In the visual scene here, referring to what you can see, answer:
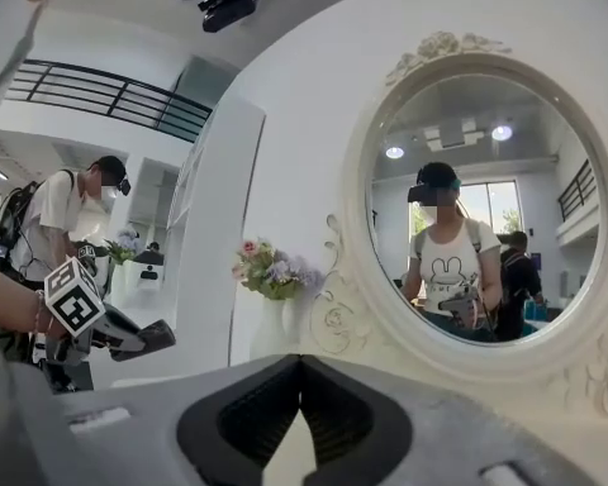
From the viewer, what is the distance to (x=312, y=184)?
0.569m

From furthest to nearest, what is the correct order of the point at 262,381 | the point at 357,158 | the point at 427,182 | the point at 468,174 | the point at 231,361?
the point at 231,361, the point at 357,158, the point at 427,182, the point at 468,174, the point at 262,381

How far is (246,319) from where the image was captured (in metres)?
0.719

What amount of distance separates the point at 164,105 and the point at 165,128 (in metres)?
0.485

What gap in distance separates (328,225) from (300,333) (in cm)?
28.2

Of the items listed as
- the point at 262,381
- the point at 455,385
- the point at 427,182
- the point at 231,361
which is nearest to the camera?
the point at 262,381

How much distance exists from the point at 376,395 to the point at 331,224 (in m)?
0.391

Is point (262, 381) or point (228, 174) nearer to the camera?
point (262, 381)

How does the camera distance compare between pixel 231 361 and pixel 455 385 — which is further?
pixel 231 361

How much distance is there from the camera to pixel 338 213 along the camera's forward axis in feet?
1.377

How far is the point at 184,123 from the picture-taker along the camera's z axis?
2715 millimetres

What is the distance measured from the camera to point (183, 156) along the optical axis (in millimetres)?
2565

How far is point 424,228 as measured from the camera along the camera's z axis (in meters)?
0.344

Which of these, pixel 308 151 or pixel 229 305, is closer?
pixel 308 151

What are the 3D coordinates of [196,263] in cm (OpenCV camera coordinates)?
(-44.2, 8.1, 72.5)

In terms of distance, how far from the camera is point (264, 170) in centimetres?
83.4

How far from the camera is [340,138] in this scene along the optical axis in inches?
20.37

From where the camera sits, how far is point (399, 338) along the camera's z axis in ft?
0.895

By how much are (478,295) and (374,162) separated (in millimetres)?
353

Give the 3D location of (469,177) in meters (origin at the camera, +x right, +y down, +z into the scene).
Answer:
(0.317, -0.132, 0.297)

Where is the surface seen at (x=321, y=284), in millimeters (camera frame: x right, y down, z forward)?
(40, 96, 440)

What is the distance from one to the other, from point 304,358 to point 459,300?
316 millimetres

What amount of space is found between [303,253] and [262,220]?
0.288 m
